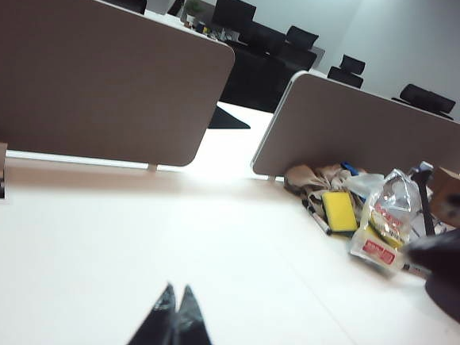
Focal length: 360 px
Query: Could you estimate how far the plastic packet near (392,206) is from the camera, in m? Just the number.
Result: 0.930
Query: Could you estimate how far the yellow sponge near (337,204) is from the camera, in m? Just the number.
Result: 0.960
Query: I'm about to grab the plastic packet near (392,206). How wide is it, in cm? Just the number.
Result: 13.0
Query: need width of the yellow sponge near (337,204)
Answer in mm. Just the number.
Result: 73
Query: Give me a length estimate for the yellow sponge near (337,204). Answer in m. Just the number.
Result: 0.107
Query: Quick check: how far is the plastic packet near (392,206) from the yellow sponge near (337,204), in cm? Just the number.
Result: 13.3
